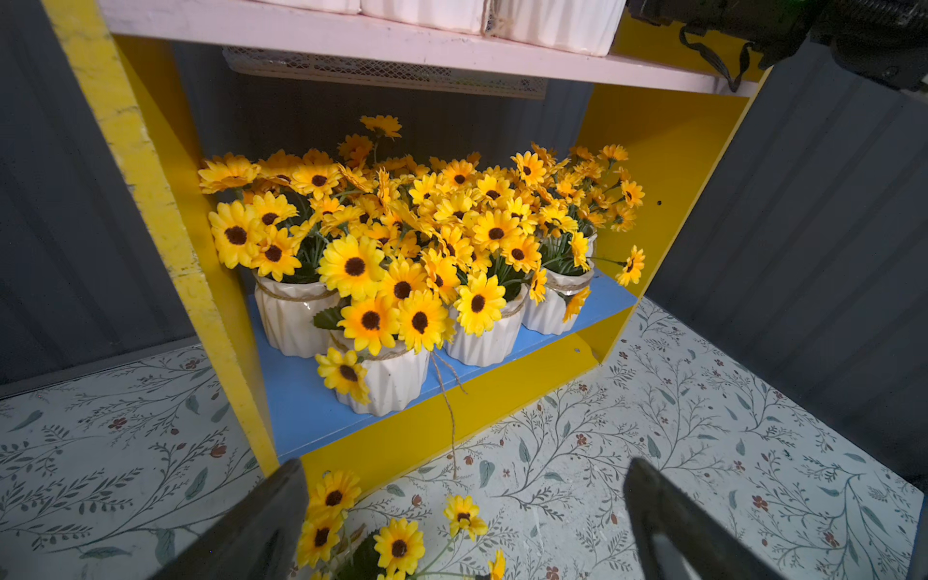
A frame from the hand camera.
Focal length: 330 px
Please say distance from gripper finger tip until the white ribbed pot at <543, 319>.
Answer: The white ribbed pot at <543, 319> is 0.303 m away.
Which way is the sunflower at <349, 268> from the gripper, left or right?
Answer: Left, that's it.
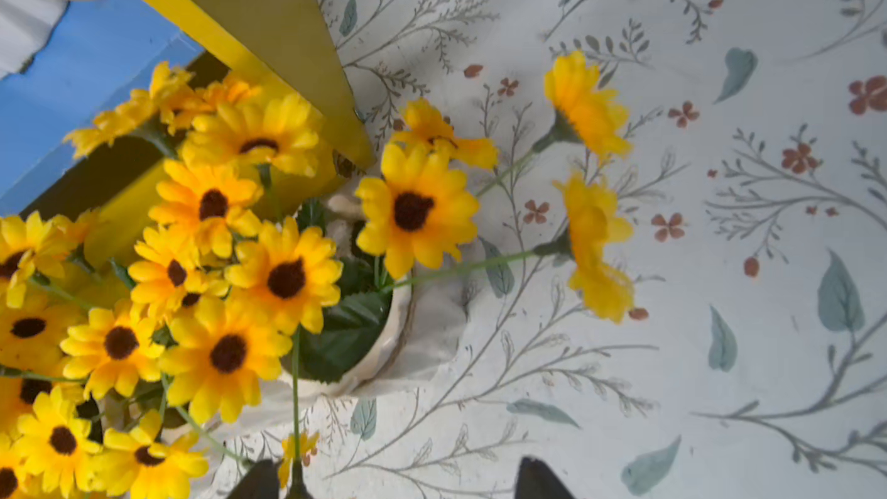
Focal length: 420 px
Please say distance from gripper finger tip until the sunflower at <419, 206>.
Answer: The sunflower at <419, 206> is 0.067 m away.
